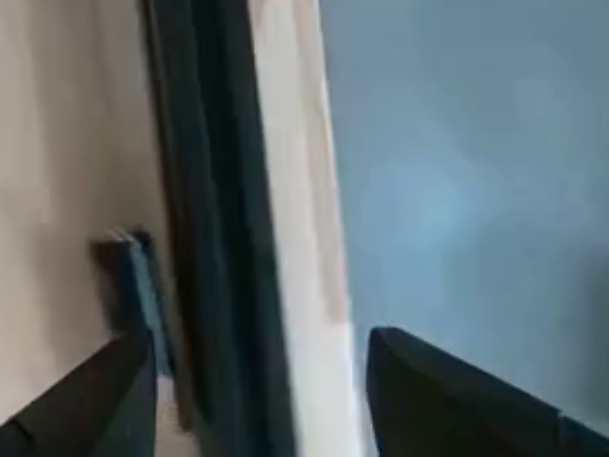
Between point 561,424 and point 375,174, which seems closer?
point 561,424

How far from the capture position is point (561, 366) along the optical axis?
52.87 inches

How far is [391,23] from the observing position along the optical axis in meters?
1.16

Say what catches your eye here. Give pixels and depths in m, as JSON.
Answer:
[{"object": "black frame rail", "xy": [188, 168], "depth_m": 0.159}]

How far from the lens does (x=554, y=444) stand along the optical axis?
73mm

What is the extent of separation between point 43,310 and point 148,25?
0.07m

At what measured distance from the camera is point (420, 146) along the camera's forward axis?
47.16 inches

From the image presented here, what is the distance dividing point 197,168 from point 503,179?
45.81 inches

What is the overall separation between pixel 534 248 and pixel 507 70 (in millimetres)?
305

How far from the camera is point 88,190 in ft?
0.52

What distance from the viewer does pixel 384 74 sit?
1162 millimetres

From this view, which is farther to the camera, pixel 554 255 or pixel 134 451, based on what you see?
pixel 554 255

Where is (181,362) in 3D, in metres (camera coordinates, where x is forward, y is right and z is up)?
(0.168, -0.029, -0.031)

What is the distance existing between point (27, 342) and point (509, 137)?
119.2cm

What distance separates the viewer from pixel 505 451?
71 millimetres

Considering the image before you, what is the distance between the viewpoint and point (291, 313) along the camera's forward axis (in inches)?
6.98

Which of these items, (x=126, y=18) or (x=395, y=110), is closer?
(x=126, y=18)

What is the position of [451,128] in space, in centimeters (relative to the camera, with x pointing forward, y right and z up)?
(121.9, 23.2, 16.2)
